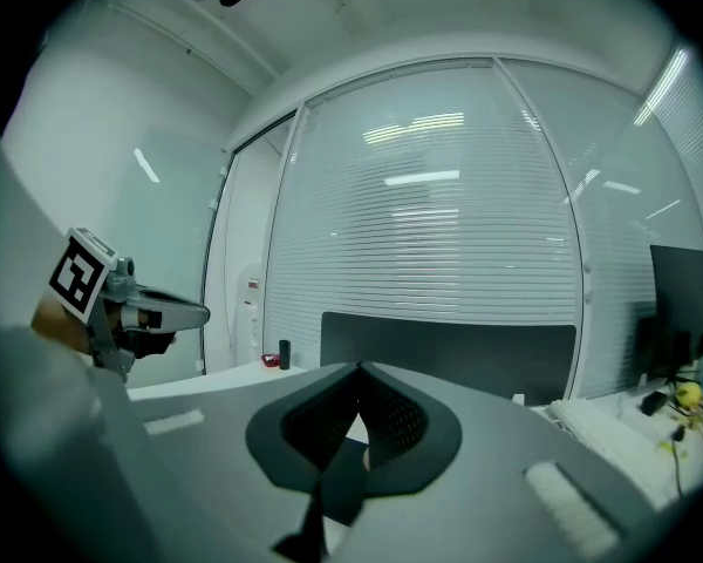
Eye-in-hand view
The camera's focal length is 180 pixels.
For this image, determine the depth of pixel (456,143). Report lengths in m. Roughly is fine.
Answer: 0.47 m
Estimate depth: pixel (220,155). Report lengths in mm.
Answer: 1226 mm
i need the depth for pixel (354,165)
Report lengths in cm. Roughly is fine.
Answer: 66 cm
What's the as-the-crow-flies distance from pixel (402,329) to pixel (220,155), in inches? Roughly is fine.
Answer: 79 in
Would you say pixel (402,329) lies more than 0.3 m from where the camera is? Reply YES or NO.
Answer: YES
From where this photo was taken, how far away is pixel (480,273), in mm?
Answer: 430 mm
